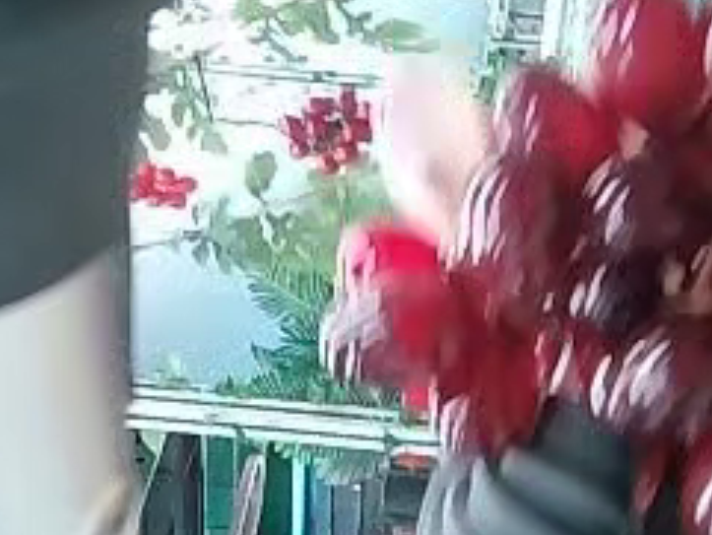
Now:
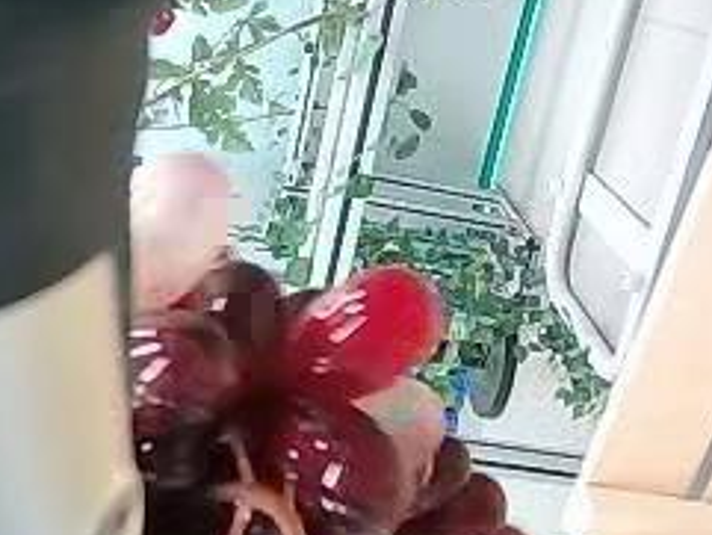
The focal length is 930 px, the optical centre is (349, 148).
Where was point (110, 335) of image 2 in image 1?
on the gripper
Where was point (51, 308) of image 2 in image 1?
on the gripper
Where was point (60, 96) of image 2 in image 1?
on the gripper
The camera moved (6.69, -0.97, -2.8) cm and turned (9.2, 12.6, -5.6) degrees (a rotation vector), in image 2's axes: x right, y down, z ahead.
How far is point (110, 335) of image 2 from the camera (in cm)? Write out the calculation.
In image 1: it moves with the camera, so can't triangulate
Estimated depth ≈ 7.8 cm
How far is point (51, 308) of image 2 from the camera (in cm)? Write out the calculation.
In image 1: it moves with the camera, so can't triangulate
Estimated depth ≈ 7.0 cm
